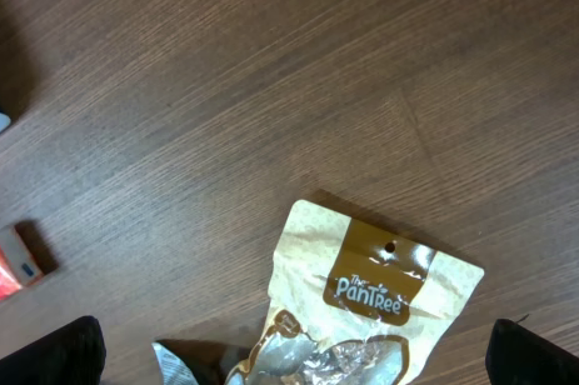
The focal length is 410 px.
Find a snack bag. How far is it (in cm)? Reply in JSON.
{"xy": [369, 291], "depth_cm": 29.4}
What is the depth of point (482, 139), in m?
0.289
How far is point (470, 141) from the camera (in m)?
0.290
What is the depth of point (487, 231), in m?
0.302
